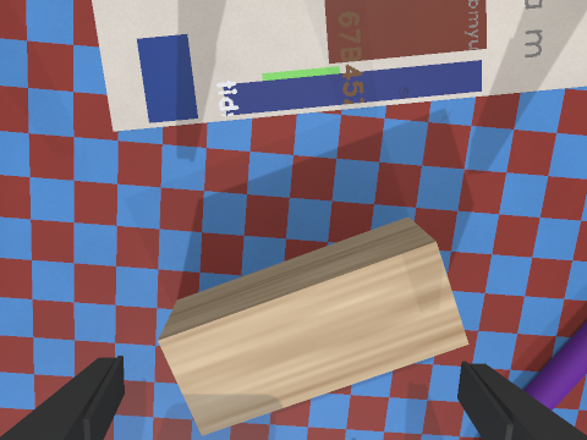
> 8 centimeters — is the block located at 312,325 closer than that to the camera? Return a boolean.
False
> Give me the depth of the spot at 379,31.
17.4 centimeters.
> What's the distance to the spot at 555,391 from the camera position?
Close to 19.4 centimeters.
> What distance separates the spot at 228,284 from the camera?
18.9 centimeters, roughly.
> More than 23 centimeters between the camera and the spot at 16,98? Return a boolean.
False
